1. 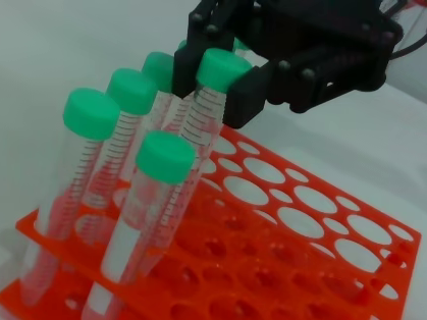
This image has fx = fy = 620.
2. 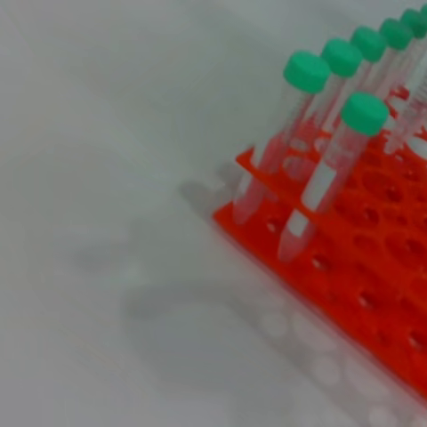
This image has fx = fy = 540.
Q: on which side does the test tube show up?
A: right
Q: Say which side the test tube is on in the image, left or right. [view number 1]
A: left
